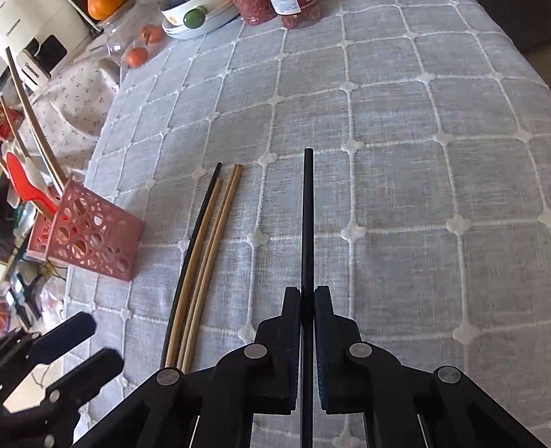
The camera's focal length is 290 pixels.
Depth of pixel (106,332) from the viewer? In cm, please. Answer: 25.1
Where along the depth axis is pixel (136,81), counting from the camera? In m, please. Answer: 0.411
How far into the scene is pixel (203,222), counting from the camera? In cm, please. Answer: 23.6
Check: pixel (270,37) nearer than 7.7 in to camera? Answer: No.
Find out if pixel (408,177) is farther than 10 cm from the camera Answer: Yes.
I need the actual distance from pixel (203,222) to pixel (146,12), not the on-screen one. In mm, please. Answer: 462
